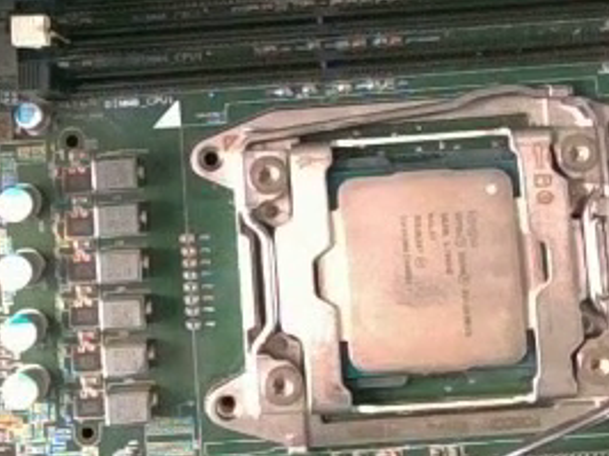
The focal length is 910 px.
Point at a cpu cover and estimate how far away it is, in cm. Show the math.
Location: (285, 269)
Edges: (407, 101), (441, 439)
Span in the image = √((441 − 407)² + (439 − 101)²) = 340 px
True span ≈ 7.5 cm
Depth = focal length × true span / span in the image = 910 × 7.5 / 340 = 20.1 cm
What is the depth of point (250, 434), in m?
0.202
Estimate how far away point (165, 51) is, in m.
0.213
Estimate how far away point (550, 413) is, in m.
0.200
